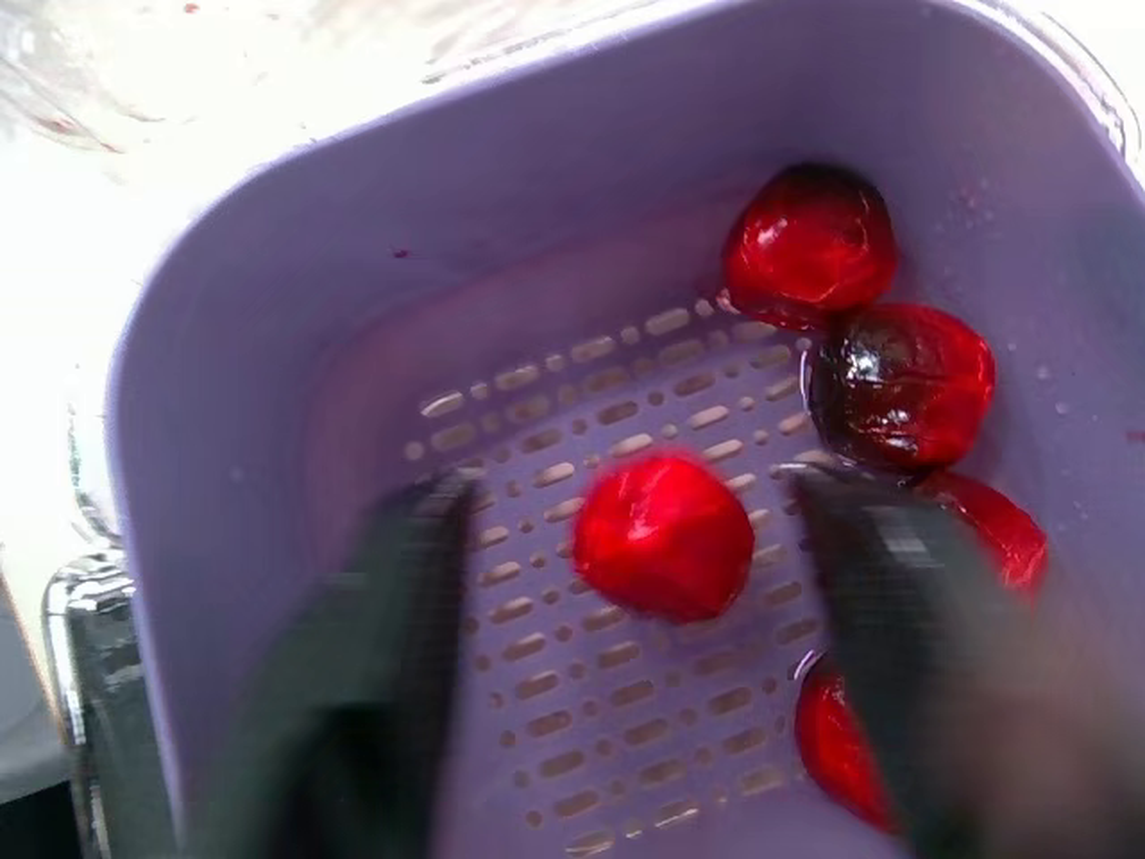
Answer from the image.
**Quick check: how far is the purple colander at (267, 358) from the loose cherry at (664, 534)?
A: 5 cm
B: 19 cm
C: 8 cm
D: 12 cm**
C

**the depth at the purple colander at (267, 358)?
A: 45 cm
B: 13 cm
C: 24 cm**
B

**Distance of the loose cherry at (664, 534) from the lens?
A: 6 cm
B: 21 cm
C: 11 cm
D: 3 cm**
C

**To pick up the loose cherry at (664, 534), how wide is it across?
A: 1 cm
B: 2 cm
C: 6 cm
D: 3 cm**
D

